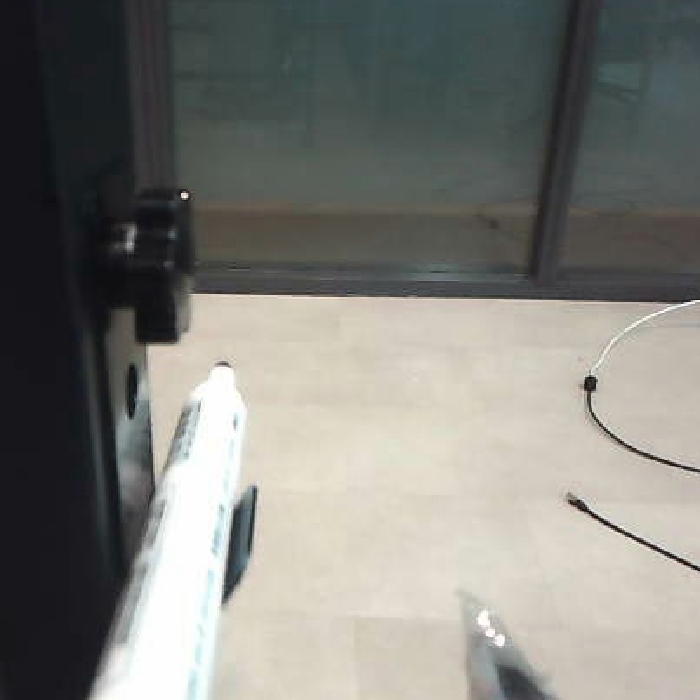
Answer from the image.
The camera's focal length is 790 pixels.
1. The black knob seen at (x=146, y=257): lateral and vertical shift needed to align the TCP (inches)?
left 0.2, up 1.4
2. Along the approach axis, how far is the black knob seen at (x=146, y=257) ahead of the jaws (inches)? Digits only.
1.4
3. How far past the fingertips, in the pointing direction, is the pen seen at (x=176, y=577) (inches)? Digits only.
0.8
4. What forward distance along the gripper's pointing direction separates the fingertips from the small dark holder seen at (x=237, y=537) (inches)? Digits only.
1.4
